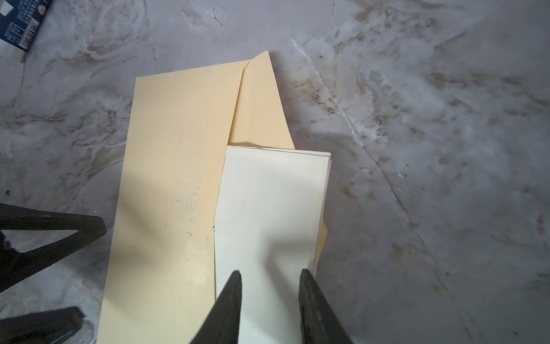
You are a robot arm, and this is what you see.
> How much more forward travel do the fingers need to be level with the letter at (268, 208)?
3.0 cm
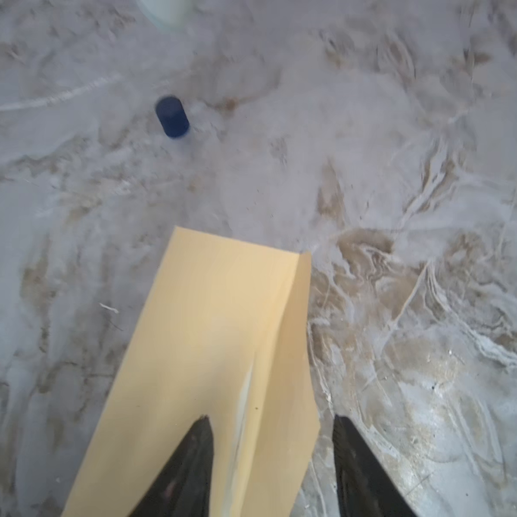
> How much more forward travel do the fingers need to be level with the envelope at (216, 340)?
11.1 cm
